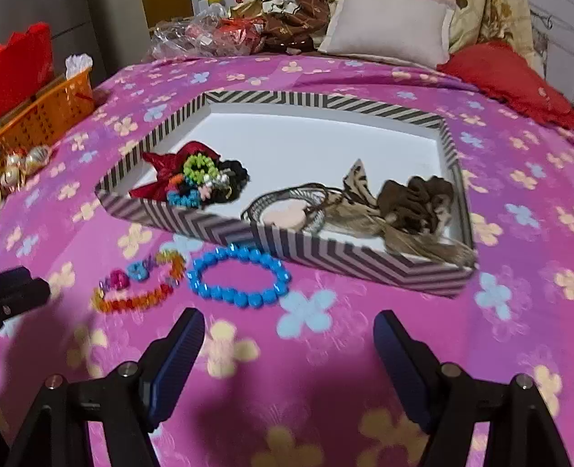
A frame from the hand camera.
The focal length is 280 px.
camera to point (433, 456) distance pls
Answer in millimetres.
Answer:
About 40mm from the camera.
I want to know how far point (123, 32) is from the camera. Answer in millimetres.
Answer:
I'd say 1118mm.
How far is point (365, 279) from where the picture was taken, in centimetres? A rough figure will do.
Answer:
18cm or so.
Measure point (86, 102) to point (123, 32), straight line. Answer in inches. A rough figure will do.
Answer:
My estimate is 47in.
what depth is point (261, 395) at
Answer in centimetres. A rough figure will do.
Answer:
Around 14cm.
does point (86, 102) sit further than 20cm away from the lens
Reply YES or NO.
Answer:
YES
